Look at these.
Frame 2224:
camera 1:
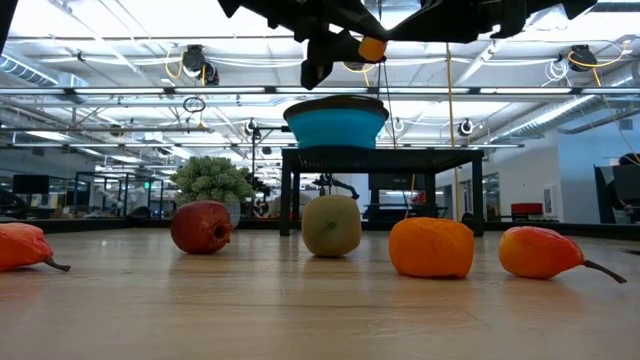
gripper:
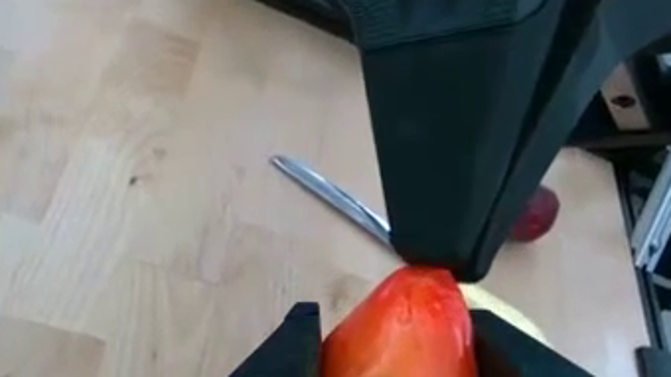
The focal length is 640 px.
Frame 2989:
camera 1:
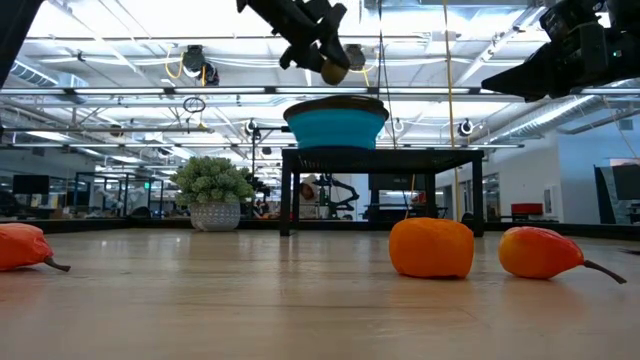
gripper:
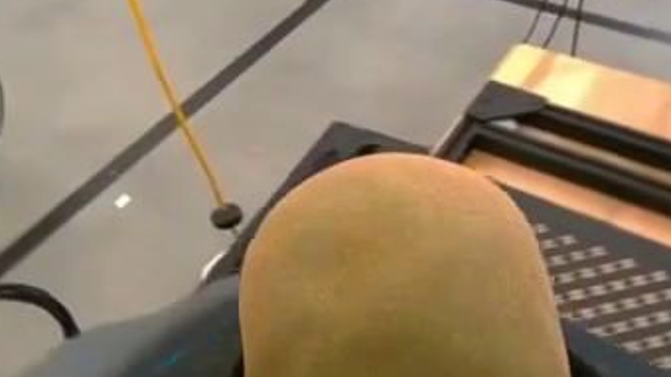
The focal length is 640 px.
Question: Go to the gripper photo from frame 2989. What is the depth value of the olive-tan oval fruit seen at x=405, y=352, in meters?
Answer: The olive-tan oval fruit seen at x=405, y=352 is at a depth of 0.076 m.

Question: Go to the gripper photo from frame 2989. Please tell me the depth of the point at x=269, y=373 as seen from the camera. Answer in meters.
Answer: From the lens, the point at x=269, y=373 is about 0.080 m away.

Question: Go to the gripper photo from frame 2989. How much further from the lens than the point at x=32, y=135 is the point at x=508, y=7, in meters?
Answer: How much farther the point at x=508, y=7 is than the point at x=32, y=135 from the camera: 0.341 m.

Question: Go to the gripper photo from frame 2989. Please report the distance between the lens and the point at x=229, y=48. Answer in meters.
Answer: The distance between the camera and the point at x=229, y=48 comes out to 2.264 m.

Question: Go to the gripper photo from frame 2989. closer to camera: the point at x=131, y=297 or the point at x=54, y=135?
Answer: Between the point at x=54, y=135 and the point at x=131, y=297, the nearer to the camera turns out to be the point at x=131, y=297.

